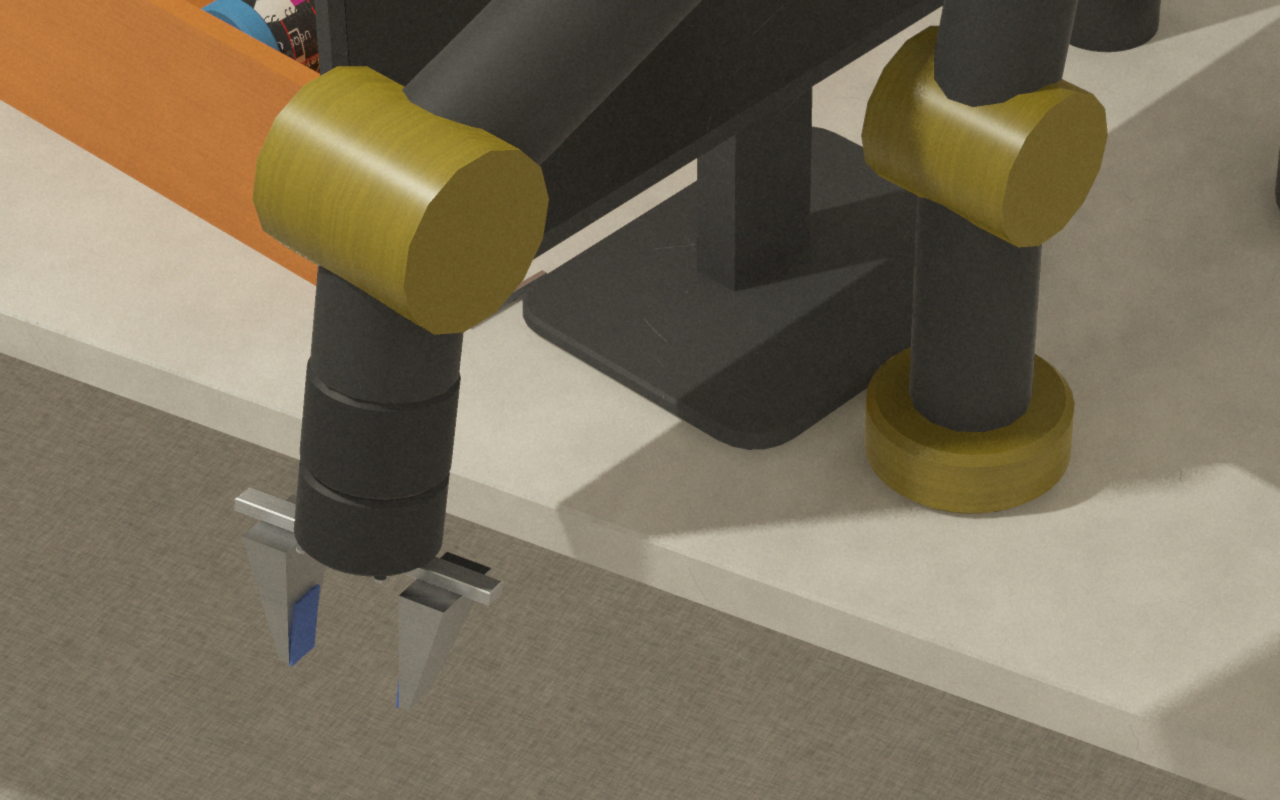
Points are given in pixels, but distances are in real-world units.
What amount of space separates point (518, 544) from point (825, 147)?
2.653 feet

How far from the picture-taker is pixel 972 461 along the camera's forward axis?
1.740 metres

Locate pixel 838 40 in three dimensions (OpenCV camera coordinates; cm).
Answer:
(9.5, -17.1, 183.2)

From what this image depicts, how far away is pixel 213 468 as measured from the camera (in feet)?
9.175

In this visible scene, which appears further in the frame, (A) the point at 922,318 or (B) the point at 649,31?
(A) the point at 922,318

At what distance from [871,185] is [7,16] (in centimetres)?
45.5

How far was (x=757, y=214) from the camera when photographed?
1.864m

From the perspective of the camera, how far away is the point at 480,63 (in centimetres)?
139.3

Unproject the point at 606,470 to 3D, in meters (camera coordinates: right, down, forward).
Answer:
(-0.016, 0.033, 1.789)

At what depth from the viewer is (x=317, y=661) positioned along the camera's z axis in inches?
103.69

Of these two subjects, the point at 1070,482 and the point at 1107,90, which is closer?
the point at 1070,482

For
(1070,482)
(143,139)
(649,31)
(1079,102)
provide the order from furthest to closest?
1. (143,139)
2. (1070,482)
3. (1079,102)
4. (649,31)

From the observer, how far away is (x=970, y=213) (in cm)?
166.3

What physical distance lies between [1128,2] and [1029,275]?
37.4cm

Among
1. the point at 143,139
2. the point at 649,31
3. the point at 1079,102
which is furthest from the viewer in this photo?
the point at 143,139

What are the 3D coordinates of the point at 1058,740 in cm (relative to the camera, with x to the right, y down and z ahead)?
(27.9, 22.7, 256.5)

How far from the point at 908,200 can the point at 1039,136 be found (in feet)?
0.982

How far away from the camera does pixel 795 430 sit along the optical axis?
1.800 metres

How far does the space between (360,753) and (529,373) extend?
76.9cm

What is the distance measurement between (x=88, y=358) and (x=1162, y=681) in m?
0.556

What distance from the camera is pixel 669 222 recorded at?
6.314ft

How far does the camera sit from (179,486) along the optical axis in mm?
2781
